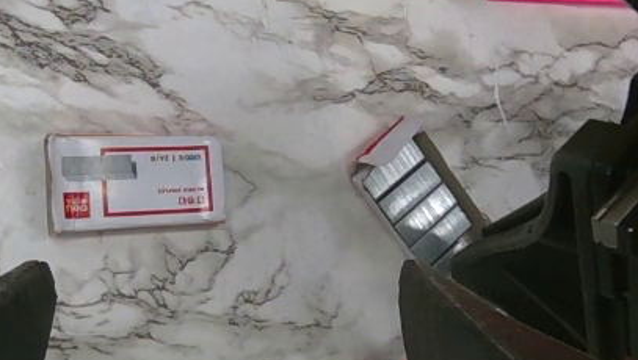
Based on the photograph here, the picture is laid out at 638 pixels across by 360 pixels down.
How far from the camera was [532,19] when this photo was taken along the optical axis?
0.37 m

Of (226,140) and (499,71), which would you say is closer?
(226,140)

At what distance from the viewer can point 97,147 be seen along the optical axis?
0.26m

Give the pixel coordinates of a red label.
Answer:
[135, 183]

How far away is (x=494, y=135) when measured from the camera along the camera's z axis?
35.1cm

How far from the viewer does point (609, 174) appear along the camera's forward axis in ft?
0.60

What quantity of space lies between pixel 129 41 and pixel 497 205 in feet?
0.63

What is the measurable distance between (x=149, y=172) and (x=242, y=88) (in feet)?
0.20

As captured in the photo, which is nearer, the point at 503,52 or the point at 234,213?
the point at 234,213

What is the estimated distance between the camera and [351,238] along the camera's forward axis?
311 millimetres

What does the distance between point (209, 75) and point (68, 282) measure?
10.6cm

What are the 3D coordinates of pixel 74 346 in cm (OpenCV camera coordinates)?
(-9.6, 6.5, 25.6)

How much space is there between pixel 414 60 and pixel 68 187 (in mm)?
178

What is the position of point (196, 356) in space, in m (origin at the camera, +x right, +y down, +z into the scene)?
(-0.051, 0.072, 0.274)

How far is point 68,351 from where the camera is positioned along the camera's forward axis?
25.4 centimetres

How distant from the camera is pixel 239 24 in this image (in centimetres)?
30.4

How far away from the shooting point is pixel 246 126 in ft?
0.98

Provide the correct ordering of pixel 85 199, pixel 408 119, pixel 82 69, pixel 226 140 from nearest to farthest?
pixel 85 199 → pixel 82 69 → pixel 226 140 → pixel 408 119
